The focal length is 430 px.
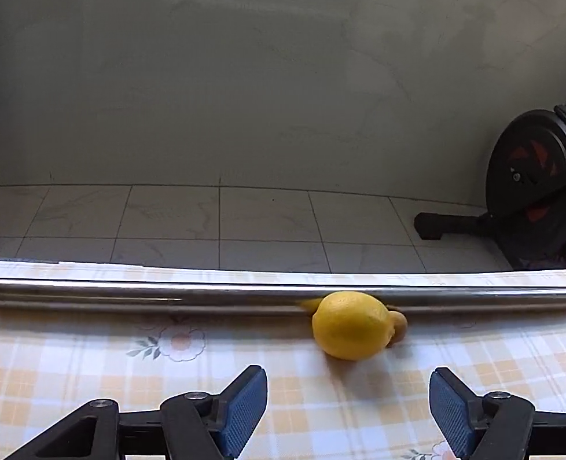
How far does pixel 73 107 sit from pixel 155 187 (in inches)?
15.37

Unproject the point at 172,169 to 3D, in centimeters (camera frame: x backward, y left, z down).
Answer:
(-139.0, 36.5, -20.0)

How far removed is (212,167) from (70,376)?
3.793ft

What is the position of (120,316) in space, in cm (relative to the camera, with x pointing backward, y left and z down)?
(-34.9, 14.1, 7.0)

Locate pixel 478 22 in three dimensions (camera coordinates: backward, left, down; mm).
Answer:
(-1164, -589, -681)

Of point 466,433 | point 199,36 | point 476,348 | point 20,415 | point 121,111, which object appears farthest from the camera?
point 121,111

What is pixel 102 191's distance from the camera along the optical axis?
53.21 inches

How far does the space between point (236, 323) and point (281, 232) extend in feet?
3.098

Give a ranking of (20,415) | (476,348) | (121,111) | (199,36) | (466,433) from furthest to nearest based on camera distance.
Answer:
(121,111) → (199,36) → (476,348) → (20,415) → (466,433)

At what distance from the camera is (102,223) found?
4.029 feet

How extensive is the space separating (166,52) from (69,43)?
1.013 ft

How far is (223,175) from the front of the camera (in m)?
1.427

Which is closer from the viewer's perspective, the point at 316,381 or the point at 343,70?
the point at 316,381

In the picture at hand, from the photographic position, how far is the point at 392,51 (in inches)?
47.92

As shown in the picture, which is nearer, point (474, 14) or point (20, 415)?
point (20, 415)

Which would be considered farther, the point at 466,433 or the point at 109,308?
the point at 109,308

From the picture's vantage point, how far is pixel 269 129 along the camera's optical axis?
4.425ft

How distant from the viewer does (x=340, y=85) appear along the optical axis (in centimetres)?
127.9

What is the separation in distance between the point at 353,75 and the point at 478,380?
1106 mm

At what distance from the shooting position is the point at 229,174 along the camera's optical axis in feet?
4.685

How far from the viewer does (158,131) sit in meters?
1.304

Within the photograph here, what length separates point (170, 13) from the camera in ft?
3.581

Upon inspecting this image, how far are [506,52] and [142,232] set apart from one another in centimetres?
128.8
